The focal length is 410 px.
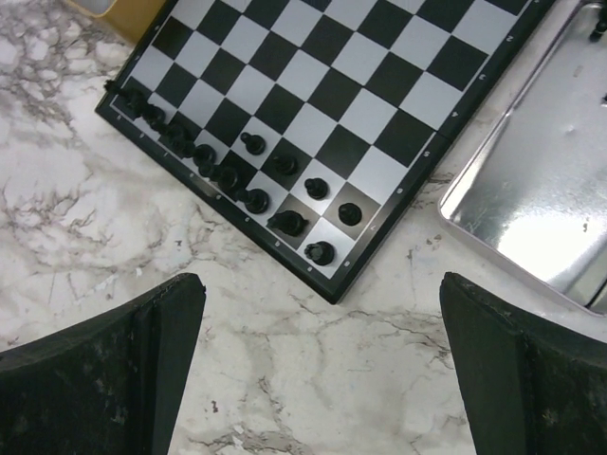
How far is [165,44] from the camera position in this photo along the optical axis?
36.6 centimetres

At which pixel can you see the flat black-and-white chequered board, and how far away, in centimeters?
(338, 85), 30.9 centimeters

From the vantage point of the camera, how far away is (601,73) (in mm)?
262

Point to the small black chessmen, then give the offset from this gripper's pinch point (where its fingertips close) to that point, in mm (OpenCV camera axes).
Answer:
(257,199), offset (-39, -40, 156)

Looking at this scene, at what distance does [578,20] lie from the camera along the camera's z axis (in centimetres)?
27.1

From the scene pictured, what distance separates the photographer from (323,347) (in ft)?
1.01

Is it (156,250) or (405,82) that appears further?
(156,250)

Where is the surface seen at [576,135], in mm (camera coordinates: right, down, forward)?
(184, -63, 263)

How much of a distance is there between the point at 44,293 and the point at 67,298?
2.9 centimetres

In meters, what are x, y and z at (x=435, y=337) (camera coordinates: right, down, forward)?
(0.093, 0.078, 0.282)

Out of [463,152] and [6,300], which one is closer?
[463,152]

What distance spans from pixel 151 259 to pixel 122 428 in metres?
0.28

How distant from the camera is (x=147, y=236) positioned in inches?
14.57

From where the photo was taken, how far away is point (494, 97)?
0.930ft

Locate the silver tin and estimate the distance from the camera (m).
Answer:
[575, 190], 0.260 m

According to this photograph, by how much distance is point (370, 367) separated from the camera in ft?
0.97

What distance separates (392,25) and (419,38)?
24mm

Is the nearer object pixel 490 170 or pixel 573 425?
pixel 573 425

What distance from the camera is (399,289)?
294 millimetres

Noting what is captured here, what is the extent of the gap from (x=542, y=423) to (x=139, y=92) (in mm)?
382
